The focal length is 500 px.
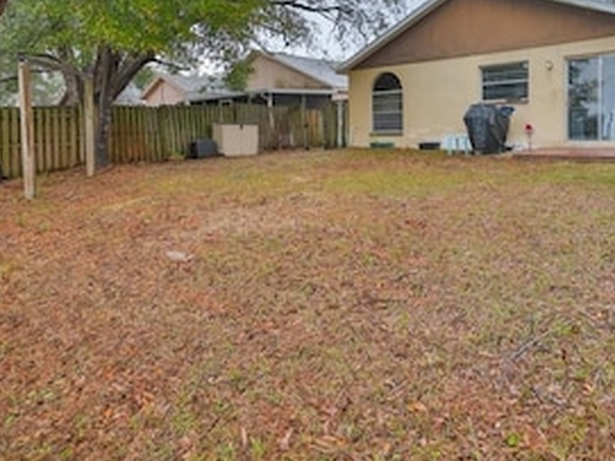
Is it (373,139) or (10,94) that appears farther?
(10,94)

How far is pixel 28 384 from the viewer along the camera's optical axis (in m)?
2.84

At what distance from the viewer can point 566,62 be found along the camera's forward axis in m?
10.2

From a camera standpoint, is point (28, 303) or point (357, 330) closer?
point (357, 330)

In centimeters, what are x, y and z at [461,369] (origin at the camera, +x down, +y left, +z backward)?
(63, -77, -249)

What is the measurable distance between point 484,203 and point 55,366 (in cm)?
444

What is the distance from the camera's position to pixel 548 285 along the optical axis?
129 inches

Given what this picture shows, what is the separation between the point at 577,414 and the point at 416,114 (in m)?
12.1

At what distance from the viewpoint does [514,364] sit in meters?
2.48

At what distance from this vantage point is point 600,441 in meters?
1.96

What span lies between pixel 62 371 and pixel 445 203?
166 inches

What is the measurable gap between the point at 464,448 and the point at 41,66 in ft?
50.8

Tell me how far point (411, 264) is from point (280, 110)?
13.6m

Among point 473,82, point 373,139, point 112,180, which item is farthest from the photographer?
point 373,139

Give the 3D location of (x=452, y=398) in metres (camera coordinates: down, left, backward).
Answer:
(0.70, -0.66, -2.31)

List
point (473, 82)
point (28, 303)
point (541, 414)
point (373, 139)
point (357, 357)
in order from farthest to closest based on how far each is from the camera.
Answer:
point (373, 139), point (473, 82), point (28, 303), point (357, 357), point (541, 414)

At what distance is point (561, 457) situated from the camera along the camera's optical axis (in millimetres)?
1923

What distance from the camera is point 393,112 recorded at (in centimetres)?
1398

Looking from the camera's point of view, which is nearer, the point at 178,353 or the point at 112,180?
the point at 178,353

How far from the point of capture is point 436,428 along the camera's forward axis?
2154mm

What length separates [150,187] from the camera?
8.26m

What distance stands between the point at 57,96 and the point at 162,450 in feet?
134

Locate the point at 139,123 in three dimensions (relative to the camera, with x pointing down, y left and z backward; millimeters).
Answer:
(-2853, 4070, -13050)
